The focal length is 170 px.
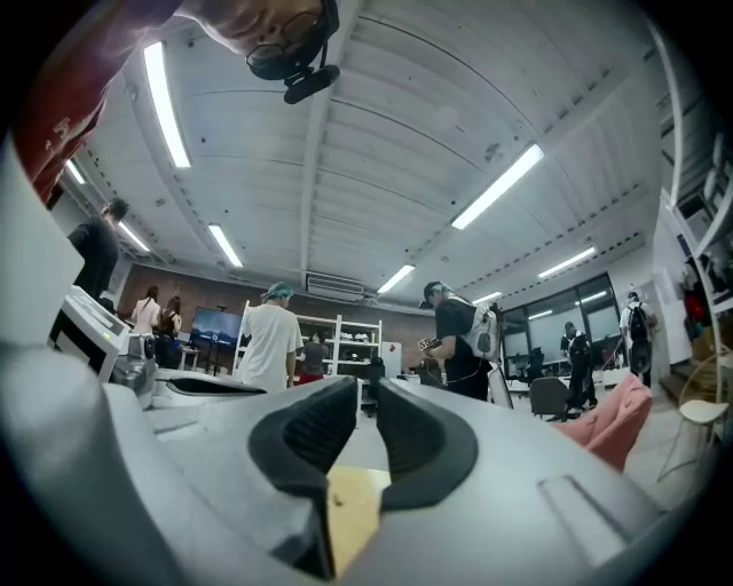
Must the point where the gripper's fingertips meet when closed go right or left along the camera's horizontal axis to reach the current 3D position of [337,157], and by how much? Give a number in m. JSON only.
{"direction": "left", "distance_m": 0.316}

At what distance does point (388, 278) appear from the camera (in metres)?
3.81

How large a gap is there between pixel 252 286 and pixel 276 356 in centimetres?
319.7

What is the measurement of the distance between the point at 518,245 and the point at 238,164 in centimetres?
416.1

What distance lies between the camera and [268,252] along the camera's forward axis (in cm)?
289.7

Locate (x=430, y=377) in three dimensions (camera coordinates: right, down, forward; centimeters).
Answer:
(92.1, 133.5, 239.9)

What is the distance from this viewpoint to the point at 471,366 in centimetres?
98.9

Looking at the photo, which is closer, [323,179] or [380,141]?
[380,141]

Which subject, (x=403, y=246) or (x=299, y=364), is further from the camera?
(x=299, y=364)

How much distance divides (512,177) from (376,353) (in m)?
3.73

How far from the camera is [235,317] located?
287.8 cm

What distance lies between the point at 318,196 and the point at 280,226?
0.86 m

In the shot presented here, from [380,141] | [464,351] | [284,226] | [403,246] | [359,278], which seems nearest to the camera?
[464,351]

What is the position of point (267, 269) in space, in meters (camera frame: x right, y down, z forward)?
(-2.258, -0.466, 3.421)

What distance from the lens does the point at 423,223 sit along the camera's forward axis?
87.58 inches

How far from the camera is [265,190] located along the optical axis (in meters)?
1.71

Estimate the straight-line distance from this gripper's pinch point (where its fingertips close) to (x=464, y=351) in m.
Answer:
1.15

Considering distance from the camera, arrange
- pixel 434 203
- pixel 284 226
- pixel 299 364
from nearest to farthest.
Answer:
pixel 434 203
pixel 284 226
pixel 299 364

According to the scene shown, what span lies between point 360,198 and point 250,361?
6.563 feet

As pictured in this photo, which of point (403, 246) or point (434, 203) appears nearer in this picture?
point (434, 203)

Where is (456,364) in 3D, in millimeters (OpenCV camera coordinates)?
(577, 496, 1027)

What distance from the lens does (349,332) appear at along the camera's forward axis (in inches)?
151.83

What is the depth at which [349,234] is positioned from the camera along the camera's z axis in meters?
2.50

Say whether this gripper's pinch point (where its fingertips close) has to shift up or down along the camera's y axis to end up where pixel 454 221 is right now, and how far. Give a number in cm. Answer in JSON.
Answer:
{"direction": "up", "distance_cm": 80.6}

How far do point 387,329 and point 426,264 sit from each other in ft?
6.67

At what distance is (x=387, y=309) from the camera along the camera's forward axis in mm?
4611

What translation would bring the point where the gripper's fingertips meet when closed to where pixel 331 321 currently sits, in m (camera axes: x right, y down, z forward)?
(-0.791, 0.575, 3.350)
